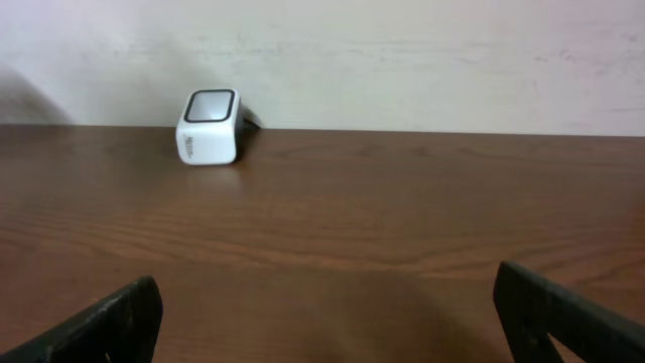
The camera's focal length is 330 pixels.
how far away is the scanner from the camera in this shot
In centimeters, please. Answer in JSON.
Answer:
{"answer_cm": 47.2}
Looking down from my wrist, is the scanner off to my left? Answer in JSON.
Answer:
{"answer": true}
